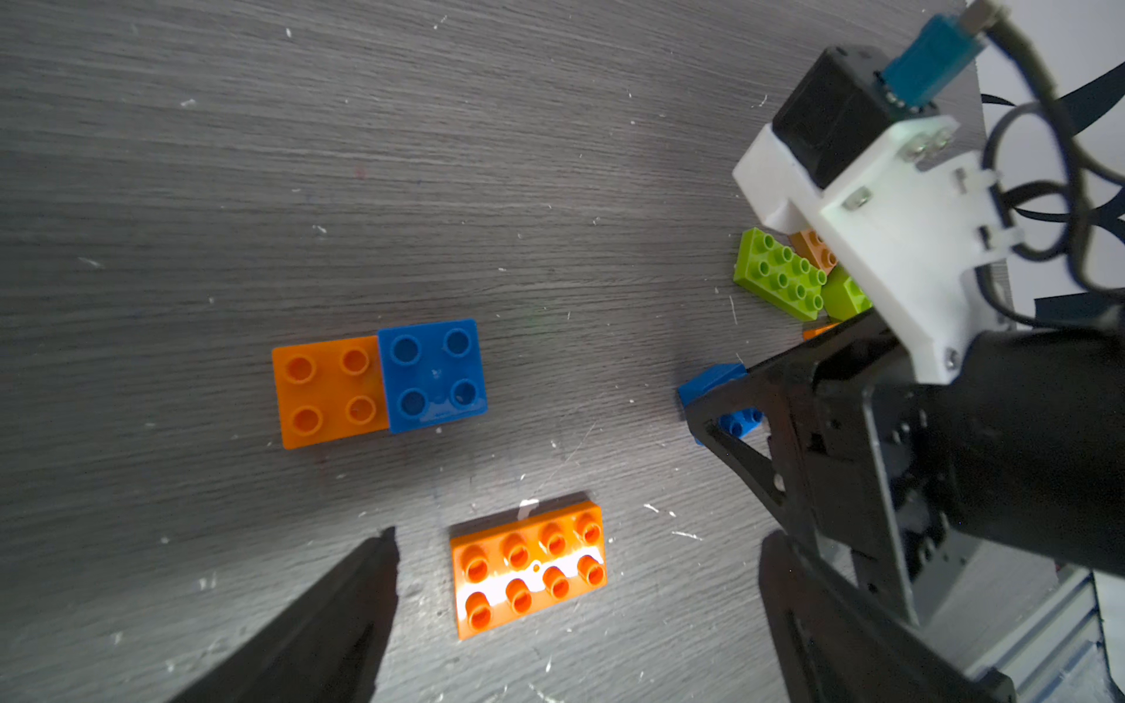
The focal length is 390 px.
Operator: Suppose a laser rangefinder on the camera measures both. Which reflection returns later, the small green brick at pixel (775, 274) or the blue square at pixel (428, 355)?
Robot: The small green brick
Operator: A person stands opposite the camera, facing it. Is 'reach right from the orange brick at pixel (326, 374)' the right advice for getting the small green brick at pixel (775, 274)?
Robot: No
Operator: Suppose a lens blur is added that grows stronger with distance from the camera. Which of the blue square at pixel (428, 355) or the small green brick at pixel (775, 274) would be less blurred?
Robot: The blue square
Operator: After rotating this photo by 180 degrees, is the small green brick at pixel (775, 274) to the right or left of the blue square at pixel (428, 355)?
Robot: Left
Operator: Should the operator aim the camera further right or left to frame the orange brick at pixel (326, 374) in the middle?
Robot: Left
